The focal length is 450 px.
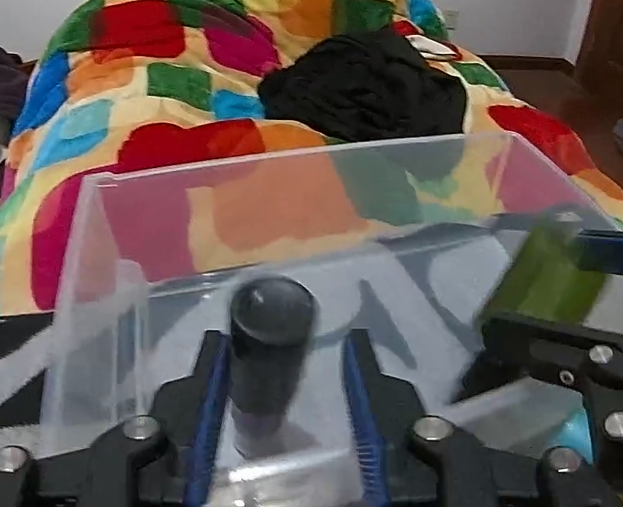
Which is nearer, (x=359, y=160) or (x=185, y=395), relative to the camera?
(x=185, y=395)

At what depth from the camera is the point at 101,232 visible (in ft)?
0.67

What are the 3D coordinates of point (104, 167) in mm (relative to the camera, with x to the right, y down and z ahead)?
(-209, -86, 412)

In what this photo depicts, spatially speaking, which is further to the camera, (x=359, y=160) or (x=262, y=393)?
(x=359, y=160)

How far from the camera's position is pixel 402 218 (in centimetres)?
27.4

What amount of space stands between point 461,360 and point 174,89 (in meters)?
0.53

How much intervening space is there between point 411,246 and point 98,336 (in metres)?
0.20

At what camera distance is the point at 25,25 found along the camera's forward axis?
122.6cm

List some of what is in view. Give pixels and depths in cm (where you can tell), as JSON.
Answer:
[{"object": "clear plastic bin", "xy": [288, 177]}, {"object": "dark capped bottle", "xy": [270, 337], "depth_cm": 11.4}]

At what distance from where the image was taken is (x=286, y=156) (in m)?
0.23

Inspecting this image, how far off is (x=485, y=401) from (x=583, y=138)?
1.91 metres

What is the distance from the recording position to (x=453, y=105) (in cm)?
62.2

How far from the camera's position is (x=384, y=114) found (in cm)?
60.1

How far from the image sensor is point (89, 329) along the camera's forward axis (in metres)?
0.16

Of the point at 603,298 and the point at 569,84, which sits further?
the point at 569,84

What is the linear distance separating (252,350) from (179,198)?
13.2 centimetres

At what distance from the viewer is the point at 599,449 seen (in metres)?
0.08

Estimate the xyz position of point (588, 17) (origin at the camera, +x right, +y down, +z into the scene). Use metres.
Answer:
(1.478, -1.207, 1.771)
